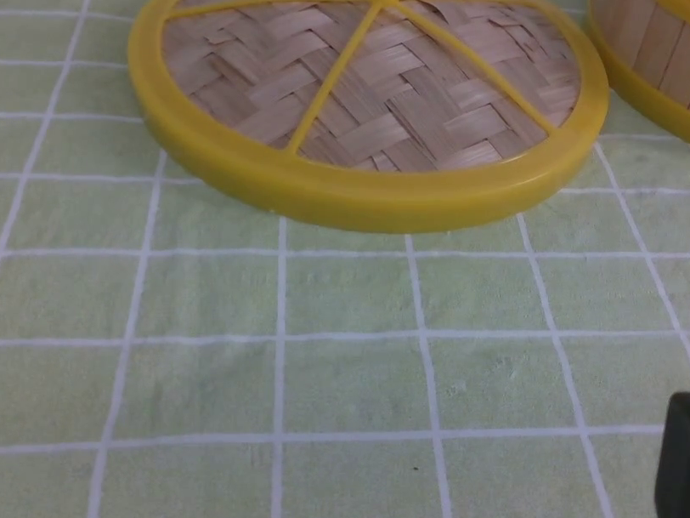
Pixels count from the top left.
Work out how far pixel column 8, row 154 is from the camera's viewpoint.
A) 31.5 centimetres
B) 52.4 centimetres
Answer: A
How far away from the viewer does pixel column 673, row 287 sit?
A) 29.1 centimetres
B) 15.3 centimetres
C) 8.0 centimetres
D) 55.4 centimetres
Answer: A
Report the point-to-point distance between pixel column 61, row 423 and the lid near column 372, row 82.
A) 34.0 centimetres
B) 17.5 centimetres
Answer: B
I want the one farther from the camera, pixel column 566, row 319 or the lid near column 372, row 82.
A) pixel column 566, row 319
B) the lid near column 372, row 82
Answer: B
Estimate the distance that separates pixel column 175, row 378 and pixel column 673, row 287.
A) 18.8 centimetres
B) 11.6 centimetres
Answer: A
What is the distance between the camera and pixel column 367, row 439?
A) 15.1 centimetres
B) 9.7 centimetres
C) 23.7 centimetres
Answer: C
